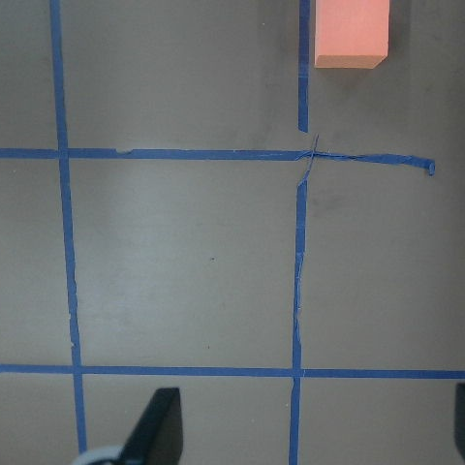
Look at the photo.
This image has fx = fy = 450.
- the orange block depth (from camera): 37.7cm
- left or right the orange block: right
